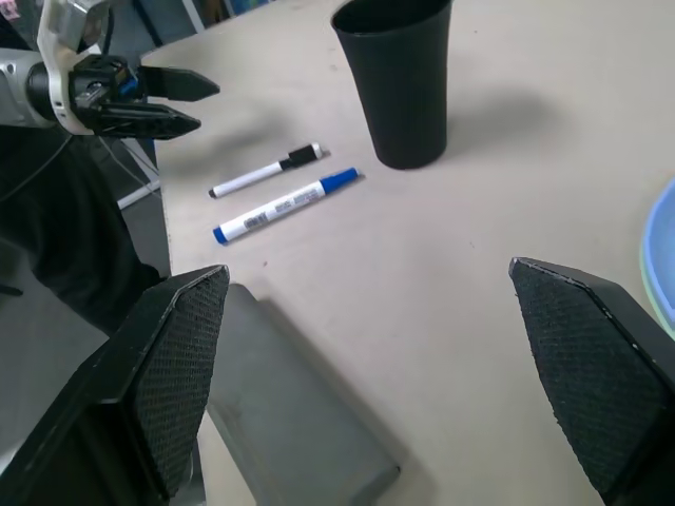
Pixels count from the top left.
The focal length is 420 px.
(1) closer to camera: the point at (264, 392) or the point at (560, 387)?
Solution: the point at (560, 387)
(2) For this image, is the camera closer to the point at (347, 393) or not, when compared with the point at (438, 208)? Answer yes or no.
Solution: yes
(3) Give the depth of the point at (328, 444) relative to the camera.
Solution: 0.19 m
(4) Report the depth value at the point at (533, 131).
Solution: 0.32 m
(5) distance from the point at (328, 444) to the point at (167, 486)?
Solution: 0.13 m
